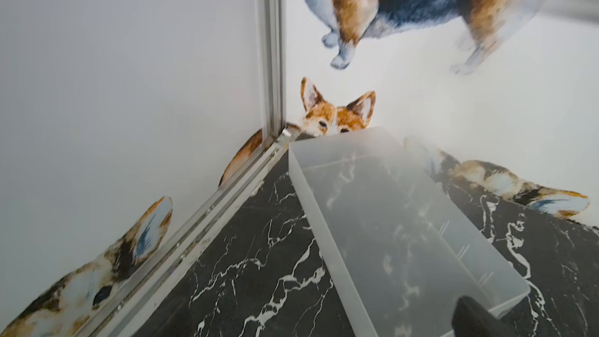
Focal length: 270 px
the translucent frosted plastic box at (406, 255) distance (gripper tips) = 0.28 m.
